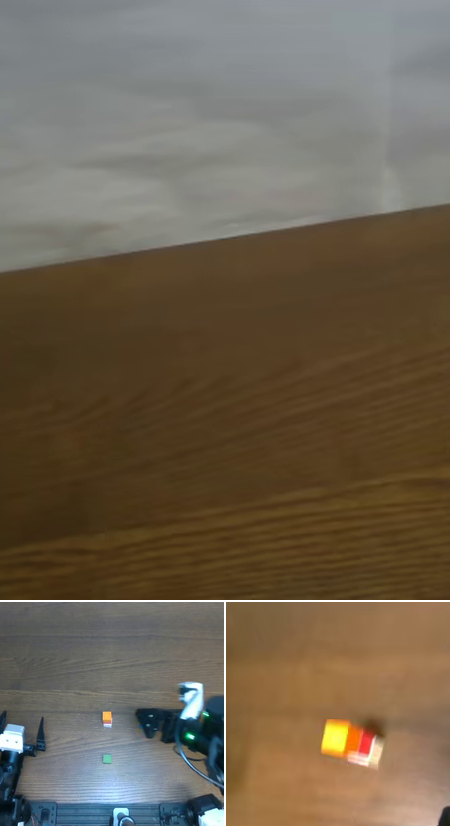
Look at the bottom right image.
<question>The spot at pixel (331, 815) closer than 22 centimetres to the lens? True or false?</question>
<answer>False</answer>
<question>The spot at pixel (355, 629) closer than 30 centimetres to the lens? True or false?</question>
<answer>False</answer>
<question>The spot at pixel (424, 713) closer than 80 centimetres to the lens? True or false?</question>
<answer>True</answer>
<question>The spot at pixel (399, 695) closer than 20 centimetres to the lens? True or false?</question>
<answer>False</answer>
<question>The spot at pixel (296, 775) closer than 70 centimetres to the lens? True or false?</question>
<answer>True</answer>
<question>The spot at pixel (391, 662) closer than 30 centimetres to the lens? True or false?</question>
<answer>False</answer>
